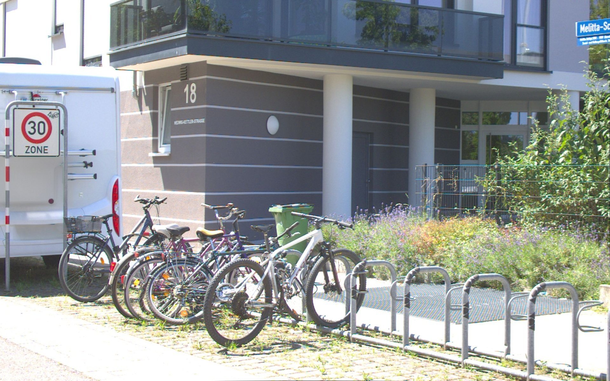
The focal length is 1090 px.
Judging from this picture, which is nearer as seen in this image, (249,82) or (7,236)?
(7,236)

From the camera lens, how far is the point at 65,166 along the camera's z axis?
13.3m

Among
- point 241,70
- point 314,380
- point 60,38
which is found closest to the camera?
point 314,380

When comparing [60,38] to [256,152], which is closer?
[256,152]

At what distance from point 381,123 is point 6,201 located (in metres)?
11.7

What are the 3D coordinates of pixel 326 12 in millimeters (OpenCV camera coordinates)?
(451, -3306, 20757)

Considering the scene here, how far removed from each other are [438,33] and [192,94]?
547 cm

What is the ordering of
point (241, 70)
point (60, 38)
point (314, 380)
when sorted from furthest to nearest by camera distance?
1. point (60, 38)
2. point (241, 70)
3. point (314, 380)

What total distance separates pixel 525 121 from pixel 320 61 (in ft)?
29.2

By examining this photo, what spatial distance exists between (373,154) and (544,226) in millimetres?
10532

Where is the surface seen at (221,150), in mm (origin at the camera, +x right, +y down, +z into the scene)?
(-1427, -634, 19136)

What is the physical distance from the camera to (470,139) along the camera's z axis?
27.2 meters

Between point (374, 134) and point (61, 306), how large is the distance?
13071mm

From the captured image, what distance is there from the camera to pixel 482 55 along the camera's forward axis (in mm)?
22042

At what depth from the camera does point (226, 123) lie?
19.2m

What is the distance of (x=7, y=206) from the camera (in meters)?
13.4

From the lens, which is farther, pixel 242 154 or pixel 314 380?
pixel 242 154

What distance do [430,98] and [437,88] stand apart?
0.90 feet

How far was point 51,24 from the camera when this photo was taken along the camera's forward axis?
26.2 metres

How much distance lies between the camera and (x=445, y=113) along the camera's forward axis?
2616 centimetres

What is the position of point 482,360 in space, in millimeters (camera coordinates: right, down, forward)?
(1288, 1242, 7835)

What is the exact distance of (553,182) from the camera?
562 inches

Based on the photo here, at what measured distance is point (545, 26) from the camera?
23.6 metres
